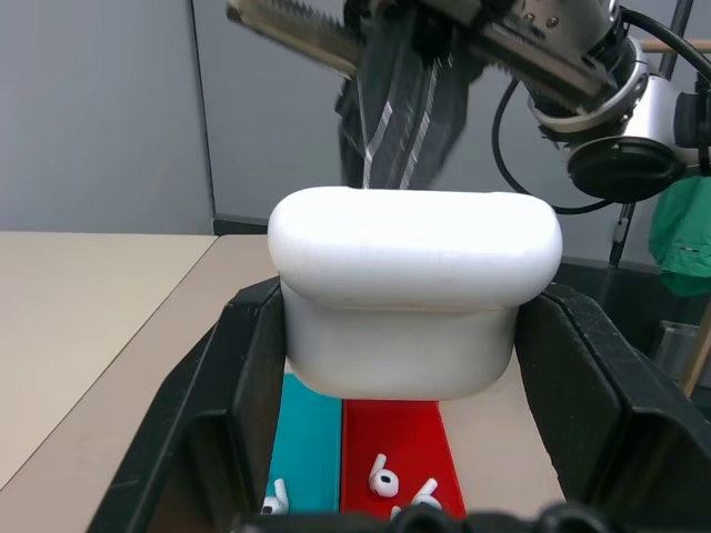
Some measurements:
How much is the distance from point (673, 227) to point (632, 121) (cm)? 82.9 cm.
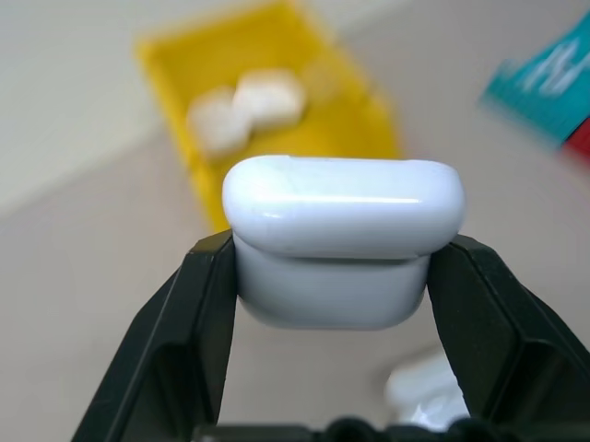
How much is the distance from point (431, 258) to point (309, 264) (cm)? 3.2 cm.
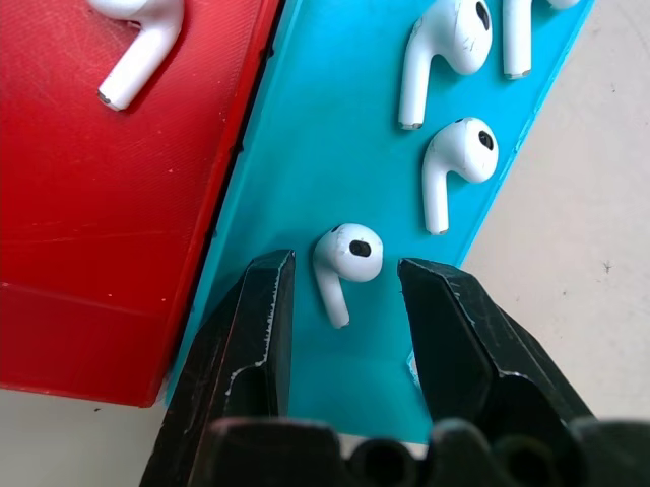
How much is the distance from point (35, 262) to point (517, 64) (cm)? 12.0 cm.
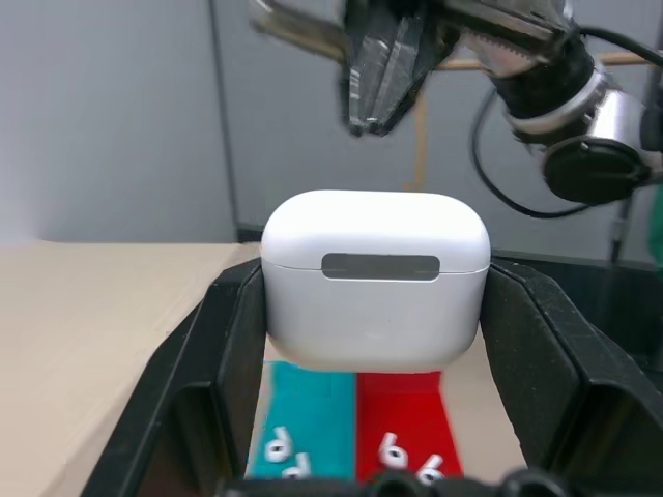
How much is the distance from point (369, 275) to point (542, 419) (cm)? 4.1 cm.
